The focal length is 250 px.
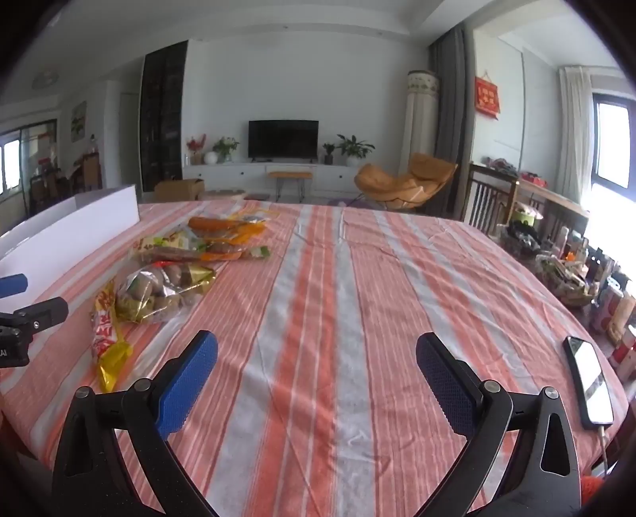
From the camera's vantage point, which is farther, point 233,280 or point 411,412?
point 233,280

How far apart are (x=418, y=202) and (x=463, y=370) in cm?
209.8

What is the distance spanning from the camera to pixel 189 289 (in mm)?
259

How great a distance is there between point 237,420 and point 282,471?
0.054 meters

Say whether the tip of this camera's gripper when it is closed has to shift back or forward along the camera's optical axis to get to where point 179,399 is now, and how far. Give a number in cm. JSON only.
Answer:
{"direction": "back", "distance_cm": 6.5}

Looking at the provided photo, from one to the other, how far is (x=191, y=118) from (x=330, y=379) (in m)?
3.589

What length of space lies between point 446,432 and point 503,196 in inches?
85.97

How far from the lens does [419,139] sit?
2.371 meters

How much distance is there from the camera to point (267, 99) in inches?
100.45

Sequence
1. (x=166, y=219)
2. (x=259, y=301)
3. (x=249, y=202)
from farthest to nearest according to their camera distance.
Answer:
(x=249, y=202), (x=166, y=219), (x=259, y=301)

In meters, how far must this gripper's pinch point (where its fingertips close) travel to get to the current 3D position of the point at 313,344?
0.115

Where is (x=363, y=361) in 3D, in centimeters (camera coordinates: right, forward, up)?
(4.6, 21.7, -9.4)

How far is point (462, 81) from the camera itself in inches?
65.84

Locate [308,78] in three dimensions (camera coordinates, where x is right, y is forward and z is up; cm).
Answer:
(-8.0, 241.7, 227.8)

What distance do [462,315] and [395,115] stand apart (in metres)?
3.087

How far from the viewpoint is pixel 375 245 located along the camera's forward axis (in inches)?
18.17

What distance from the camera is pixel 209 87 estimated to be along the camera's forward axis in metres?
2.432

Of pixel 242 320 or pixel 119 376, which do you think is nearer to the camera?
pixel 119 376

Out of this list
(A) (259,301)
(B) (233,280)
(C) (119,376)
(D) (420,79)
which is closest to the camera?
(C) (119,376)

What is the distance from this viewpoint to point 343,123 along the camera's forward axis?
104.80 inches

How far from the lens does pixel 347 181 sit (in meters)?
2.786

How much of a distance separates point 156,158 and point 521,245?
395.0cm

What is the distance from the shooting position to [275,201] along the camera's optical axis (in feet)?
9.209

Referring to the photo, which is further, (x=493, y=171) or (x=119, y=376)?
(x=493, y=171)

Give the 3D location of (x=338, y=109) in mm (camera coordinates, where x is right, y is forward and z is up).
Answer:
(286, 2583, 1888)

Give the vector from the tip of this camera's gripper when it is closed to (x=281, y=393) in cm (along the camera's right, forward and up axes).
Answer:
(-2.9, 5.3, -7.1)

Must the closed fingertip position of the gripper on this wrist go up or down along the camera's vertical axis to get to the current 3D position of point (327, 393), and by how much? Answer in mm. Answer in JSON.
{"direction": "down", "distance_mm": 73}
